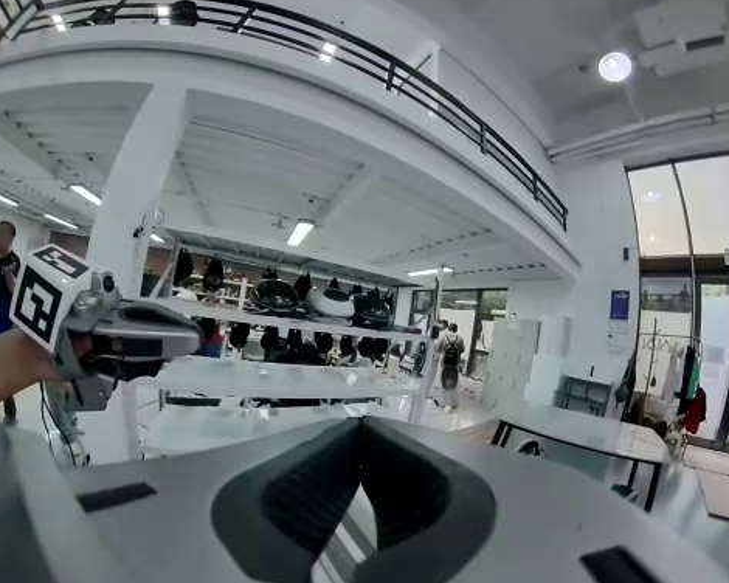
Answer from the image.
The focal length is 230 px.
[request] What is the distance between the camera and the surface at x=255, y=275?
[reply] Roughly 5.64 meters.
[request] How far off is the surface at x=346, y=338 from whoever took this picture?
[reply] Roughly 2.06 meters.
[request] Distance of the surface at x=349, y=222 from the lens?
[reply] Roughly 3.35 meters.
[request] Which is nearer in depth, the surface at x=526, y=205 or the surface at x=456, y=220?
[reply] The surface at x=526, y=205.
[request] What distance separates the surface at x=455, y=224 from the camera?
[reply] Roughly 2.90 meters.
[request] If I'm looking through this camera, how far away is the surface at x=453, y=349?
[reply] Roughly 3.91 meters.
